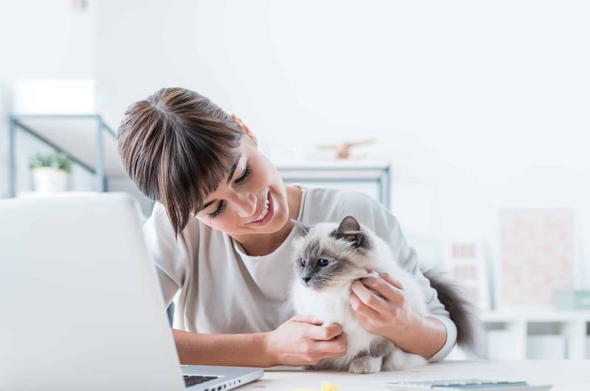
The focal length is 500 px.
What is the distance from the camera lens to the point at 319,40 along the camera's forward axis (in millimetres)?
3572

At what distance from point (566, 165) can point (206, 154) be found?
3369mm

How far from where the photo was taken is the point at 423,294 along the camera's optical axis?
1183 millimetres

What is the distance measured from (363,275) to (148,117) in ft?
1.72

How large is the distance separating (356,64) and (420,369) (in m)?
2.87

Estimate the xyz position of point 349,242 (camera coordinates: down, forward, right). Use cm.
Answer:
(10, 107, 12)

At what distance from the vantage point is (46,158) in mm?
2355

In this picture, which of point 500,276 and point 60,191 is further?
point 500,276

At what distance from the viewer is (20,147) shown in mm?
2428

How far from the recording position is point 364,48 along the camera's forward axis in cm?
358

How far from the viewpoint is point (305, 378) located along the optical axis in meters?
0.92

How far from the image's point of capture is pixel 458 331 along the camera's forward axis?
1269mm

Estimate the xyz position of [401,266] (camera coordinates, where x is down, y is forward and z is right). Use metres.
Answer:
(0.18, 1.27, 0.27)

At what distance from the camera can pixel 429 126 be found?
3576 mm

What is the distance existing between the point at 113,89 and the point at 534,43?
2.96 metres

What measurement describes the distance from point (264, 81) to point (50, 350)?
3131 millimetres

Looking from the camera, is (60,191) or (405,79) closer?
(60,191)

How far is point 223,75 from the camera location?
352 cm

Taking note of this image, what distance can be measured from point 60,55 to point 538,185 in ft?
10.6

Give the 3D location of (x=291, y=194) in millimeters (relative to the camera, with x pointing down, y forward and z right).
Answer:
(-2, 1371, -11)

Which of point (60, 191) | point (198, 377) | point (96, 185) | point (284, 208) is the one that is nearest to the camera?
point (198, 377)

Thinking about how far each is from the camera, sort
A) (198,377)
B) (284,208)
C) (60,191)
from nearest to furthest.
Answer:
1. (198,377)
2. (284,208)
3. (60,191)

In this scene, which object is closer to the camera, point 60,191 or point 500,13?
point 60,191
